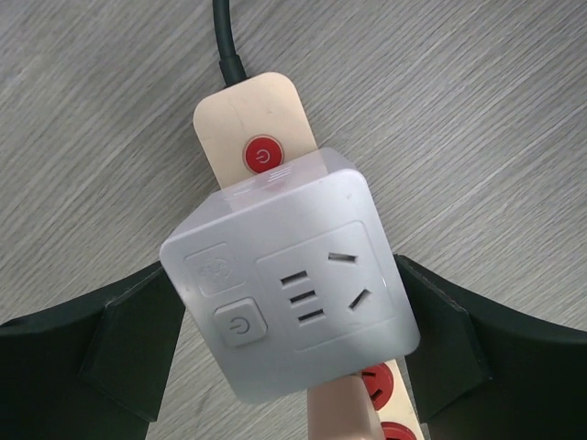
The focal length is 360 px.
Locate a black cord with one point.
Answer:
(225, 37)

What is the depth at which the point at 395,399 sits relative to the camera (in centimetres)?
18.5

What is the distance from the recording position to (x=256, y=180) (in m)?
0.138

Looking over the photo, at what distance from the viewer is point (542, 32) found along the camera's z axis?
0.166 metres

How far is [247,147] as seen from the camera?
0.149 m

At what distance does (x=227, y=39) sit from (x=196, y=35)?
16mm

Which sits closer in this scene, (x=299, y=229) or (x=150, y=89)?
(x=299, y=229)

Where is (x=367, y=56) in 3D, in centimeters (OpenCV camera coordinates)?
(3.4, -7.7, 16.9)

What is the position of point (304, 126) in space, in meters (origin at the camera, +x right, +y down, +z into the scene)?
(0.004, -0.038, 0.147)

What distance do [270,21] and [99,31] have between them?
80mm

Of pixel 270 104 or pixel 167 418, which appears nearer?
pixel 270 104

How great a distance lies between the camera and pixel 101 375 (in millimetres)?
83

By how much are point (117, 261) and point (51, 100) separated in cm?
8.7

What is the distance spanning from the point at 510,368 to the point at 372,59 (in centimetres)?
14.6

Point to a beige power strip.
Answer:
(240, 115)

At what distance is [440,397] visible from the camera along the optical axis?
0.317 ft

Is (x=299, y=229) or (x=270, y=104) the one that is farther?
(x=270, y=104)

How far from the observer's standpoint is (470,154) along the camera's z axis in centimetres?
18.0

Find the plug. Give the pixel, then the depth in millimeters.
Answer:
(290, 294), 97 millimeters

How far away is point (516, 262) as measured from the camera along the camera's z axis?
196 millimetres
